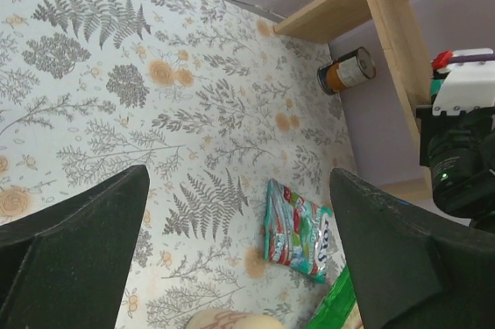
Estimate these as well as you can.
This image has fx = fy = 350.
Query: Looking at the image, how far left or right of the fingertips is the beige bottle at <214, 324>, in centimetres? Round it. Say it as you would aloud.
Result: three centimetres left
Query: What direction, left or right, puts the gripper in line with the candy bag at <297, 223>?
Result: right
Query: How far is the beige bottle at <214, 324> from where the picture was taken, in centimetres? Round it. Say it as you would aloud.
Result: thirty-eight centimetres
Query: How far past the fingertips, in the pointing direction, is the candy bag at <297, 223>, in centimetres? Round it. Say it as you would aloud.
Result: sixteen centimetres
